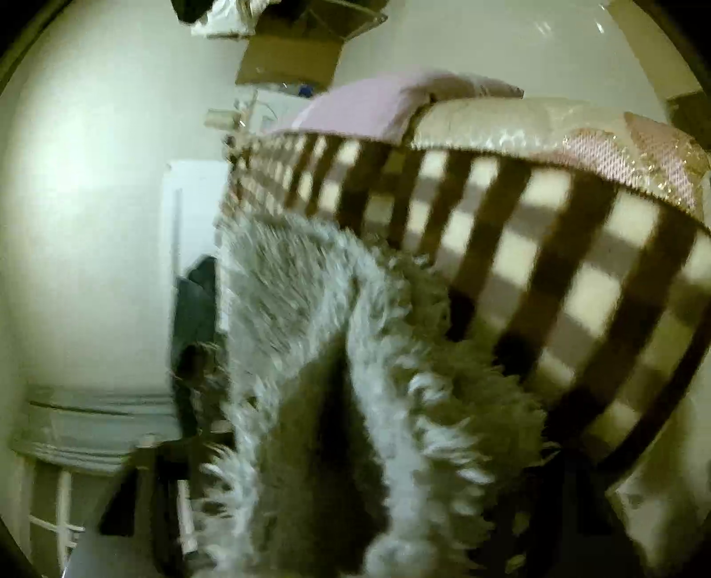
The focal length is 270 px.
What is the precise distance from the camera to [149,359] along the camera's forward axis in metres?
1.665

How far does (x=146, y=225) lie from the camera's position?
1.292 m

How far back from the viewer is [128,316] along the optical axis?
1448 mm

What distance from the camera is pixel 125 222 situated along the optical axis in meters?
1.202

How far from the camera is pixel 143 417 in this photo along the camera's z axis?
1.536m

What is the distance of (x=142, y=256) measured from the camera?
1.353 metres
